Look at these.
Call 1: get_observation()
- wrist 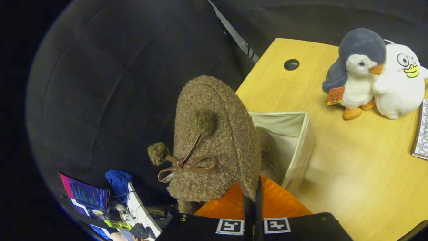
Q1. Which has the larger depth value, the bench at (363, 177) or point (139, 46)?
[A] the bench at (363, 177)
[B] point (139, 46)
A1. B

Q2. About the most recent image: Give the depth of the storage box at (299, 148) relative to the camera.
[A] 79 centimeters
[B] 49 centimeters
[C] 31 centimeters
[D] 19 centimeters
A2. D

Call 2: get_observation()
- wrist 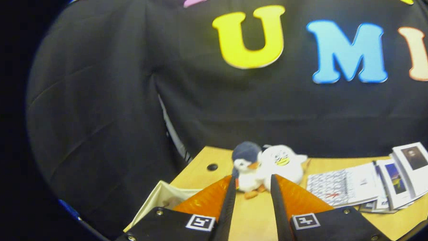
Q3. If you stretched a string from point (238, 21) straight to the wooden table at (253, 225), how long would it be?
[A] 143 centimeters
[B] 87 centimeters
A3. B

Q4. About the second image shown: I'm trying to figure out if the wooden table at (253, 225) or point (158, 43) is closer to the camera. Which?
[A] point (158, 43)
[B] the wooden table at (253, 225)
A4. B

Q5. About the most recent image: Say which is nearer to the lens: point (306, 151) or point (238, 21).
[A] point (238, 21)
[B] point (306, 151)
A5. A

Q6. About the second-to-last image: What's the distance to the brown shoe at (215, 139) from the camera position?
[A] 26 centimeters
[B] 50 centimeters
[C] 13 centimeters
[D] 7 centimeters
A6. C

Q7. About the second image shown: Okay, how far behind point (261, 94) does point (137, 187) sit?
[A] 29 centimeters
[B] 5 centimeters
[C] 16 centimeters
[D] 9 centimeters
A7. C

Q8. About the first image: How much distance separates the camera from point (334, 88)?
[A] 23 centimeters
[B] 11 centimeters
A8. A

